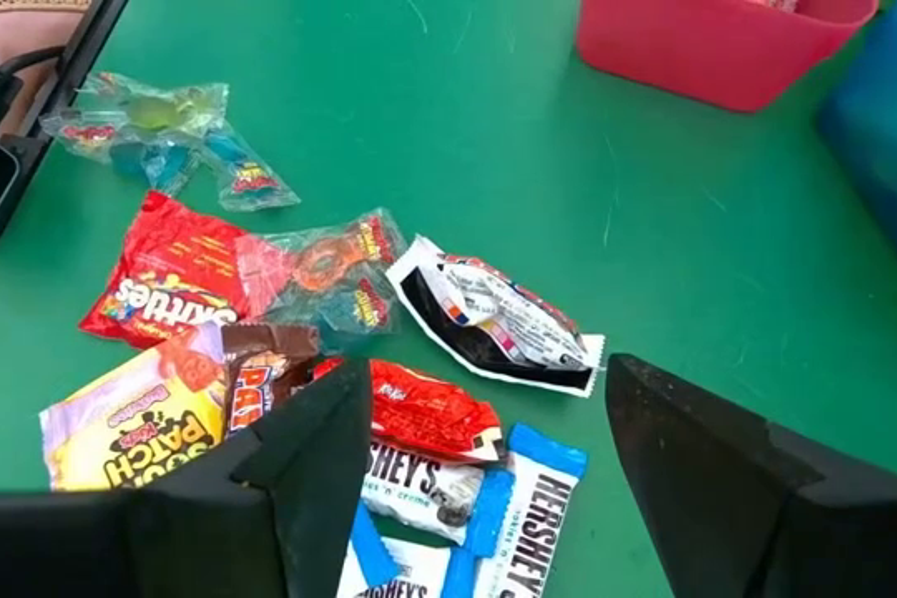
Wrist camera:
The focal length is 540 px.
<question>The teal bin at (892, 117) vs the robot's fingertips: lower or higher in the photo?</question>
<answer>higher</answer>
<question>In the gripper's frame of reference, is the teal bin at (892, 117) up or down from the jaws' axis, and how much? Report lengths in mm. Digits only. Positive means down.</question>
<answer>-47</answer>
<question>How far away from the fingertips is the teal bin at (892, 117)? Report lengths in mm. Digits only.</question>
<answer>260</answer>
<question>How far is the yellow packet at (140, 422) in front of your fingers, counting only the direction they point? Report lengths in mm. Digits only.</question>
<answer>90</answer>
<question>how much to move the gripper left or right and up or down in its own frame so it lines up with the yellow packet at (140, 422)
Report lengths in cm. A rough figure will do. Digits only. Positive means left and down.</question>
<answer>13, 7</answer>
